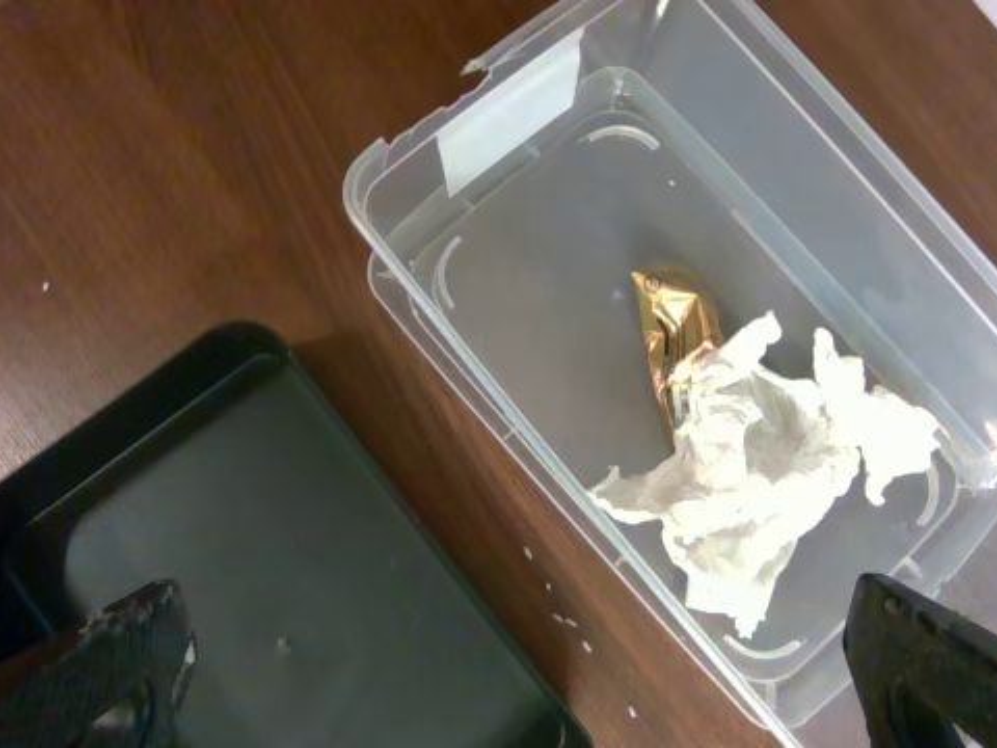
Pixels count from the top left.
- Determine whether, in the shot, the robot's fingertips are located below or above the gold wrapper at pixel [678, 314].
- below
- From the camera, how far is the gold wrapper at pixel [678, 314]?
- approx. 33.3 cm
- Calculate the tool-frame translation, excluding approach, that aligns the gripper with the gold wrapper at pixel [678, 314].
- right: 7.5 cm; down: 4.7 cm
